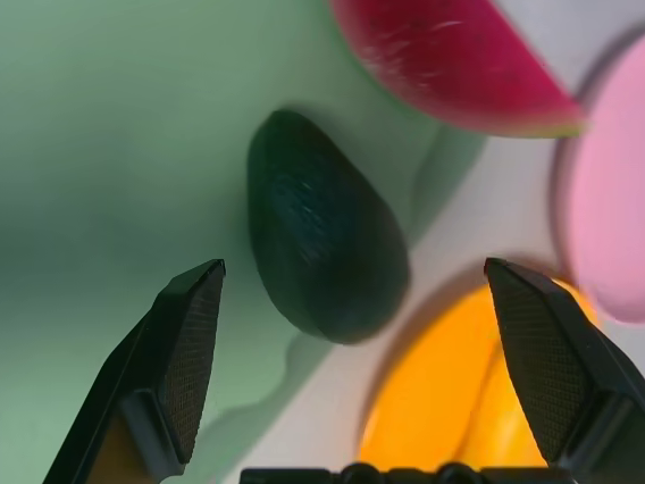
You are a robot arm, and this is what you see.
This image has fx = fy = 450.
please estimate depth for the spot at pixel [172, 266]
I need it in centimetres.
16.2 cm or so.
please estimate depth for the spot at pixel [207, 276]
I need it in centimetres.
11.1 cm or so.
please estimate depth for the spot at pixel [197, 303]
I need it in centimetres.
10.2 cm or so.
please estimate depth for the spot at pixel [42, 250]
I need it in centimetres.
14.4 cm or so.
please estimate depth for the spot at pixel [73, 478]
I need it in centimetres.
6.4 cm or so.
